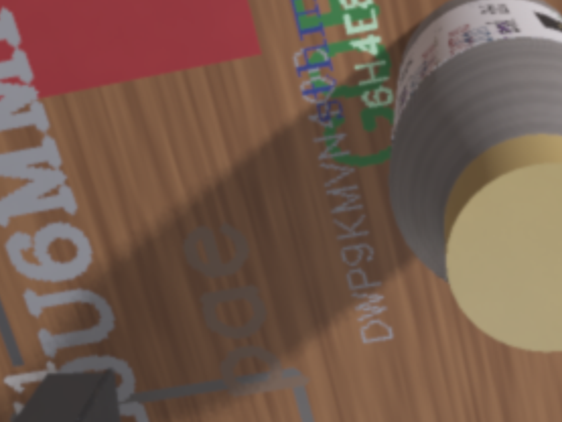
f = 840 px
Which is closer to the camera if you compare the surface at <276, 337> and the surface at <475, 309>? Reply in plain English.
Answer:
The surface at <475, 309>.
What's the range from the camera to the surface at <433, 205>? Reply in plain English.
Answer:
Close to 138 mm.
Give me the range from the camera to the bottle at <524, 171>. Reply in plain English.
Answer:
The bottle at <524, 171> sits about 115 mm away.
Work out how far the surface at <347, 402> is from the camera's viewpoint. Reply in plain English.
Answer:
The surface at <347, 402> sits about 256 mm away.
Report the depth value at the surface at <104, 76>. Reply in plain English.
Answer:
Somewhere near 228 mm.
